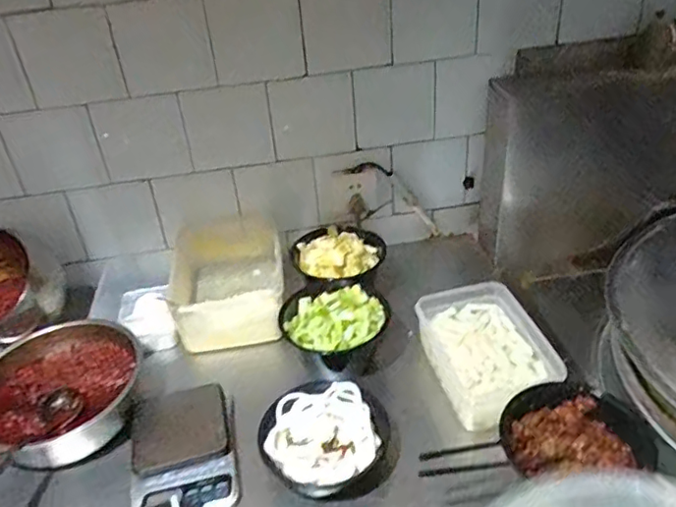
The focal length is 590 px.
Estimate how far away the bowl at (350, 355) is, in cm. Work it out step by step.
Endpoints: (277, 318), (391, 318)
Actual size ≈ 17.7 cm
Apparent size = 391 - 277 = 114 px
Distance = focal length * actual size / apparent size = 590 * 17.7 / 114 = 91.6 cm
